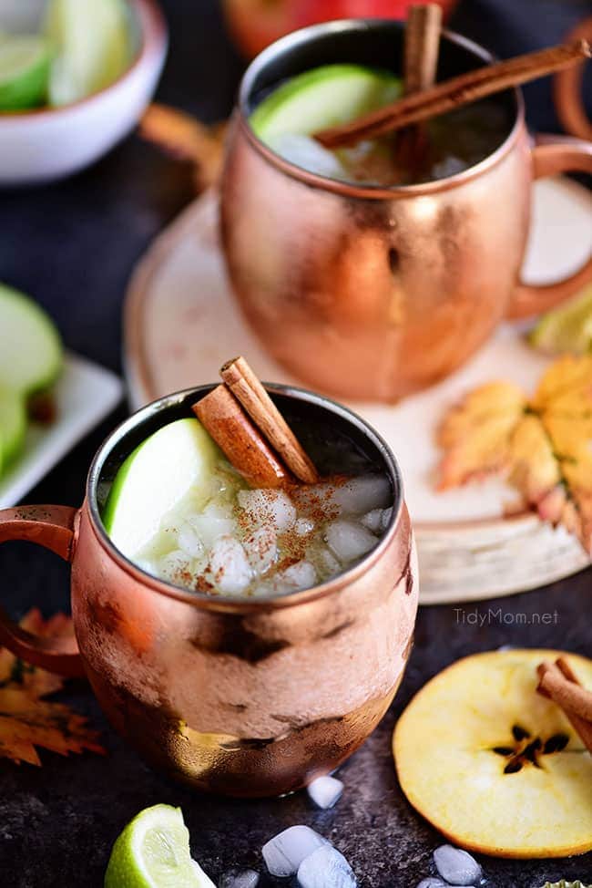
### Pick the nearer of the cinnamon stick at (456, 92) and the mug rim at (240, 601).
the mug rim

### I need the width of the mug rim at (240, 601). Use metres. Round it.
0.08 metres

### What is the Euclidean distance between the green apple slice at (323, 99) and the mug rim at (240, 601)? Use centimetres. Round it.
21 centimetres

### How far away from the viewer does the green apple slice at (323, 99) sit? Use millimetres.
557 millimetres

